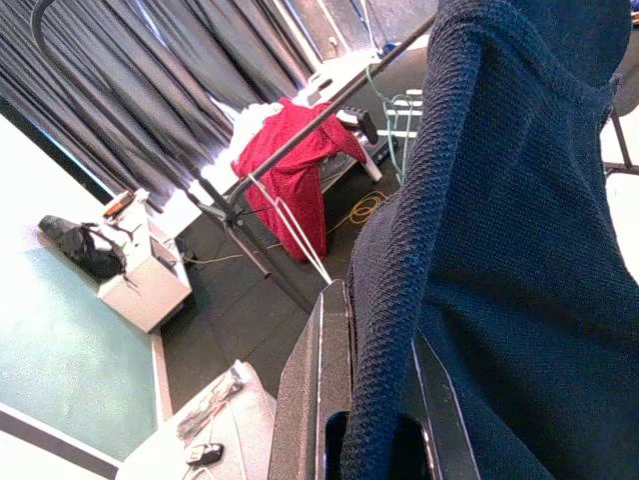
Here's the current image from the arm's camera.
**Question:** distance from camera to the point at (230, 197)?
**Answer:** 84.9 cm

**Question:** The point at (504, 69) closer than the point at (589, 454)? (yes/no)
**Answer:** Yes

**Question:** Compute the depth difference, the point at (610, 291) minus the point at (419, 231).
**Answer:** 3.4 cm

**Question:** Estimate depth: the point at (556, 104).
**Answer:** 7.9 cm

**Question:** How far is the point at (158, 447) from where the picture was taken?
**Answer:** 117.9 cm

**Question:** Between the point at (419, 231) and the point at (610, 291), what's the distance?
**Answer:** 6.4 cm

